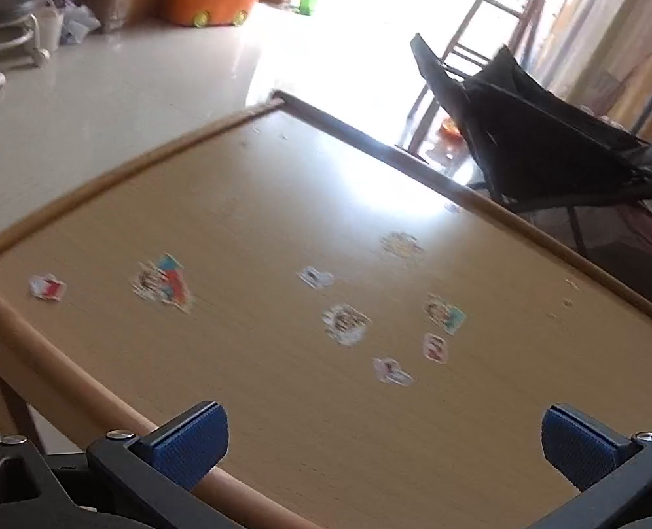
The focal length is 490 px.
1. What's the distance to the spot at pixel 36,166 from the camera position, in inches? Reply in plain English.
The camera is separated from the spot at pixel 36,166 by 38.3 in.
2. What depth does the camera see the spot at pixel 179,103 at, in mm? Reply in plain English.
The spot at pixel 179,103 is at a depth of 1400 mm.
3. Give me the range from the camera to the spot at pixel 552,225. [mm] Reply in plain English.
The spot at pixel 552,225 sits 1424 mm from the camera.
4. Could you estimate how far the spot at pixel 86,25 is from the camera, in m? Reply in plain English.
From where the picture was taken, the spot at pixel 86,25 is about 1.595 m away.
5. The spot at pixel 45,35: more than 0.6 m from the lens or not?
Yes.
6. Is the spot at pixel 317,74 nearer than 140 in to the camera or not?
Yes.
